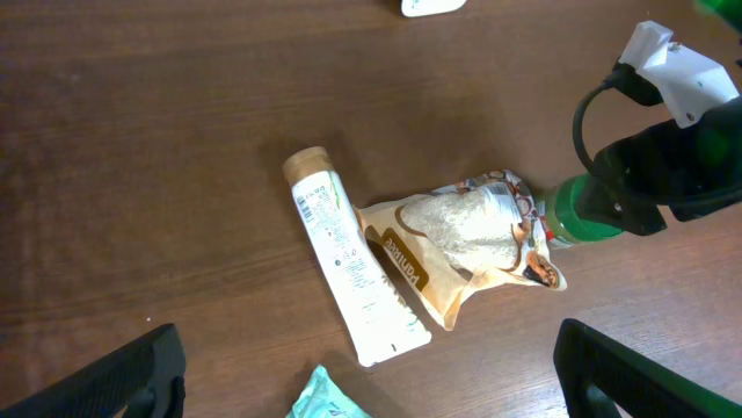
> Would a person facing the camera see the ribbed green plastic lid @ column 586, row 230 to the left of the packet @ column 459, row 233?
yes
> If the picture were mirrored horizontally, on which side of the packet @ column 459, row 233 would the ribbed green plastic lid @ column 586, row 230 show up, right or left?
left
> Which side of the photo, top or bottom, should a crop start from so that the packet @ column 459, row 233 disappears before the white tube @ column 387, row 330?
top
